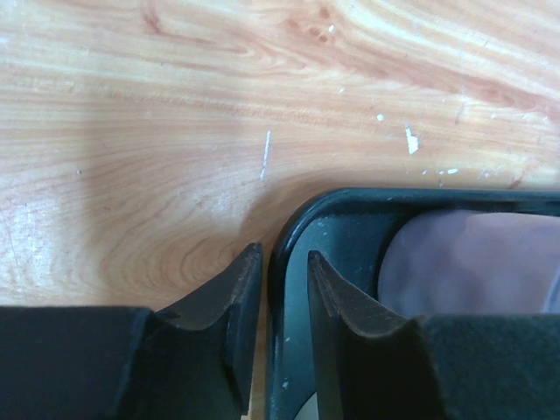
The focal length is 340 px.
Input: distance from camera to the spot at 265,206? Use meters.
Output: 0.156 m.
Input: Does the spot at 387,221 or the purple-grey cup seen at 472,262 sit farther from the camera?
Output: The spot at 387,221.
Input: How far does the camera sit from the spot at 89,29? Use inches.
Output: 4.5 in.
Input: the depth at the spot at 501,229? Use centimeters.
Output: 14.8 cm.
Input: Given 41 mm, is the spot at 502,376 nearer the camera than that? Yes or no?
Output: Yes.
